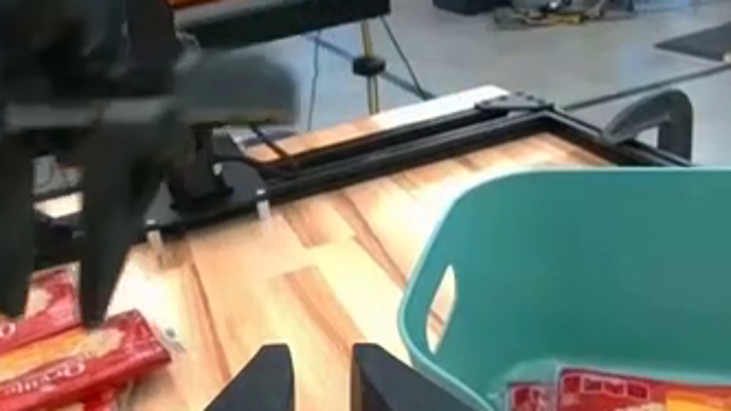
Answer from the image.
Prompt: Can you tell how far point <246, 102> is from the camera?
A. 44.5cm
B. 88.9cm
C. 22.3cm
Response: C.

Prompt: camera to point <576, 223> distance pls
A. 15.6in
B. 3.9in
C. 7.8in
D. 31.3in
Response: A.

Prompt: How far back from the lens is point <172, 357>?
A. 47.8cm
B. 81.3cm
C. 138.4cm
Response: A.

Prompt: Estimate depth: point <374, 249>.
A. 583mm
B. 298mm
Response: A.

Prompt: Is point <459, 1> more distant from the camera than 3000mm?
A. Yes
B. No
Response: A.

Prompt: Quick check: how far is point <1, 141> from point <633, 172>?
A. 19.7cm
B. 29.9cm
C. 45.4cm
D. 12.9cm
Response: B.

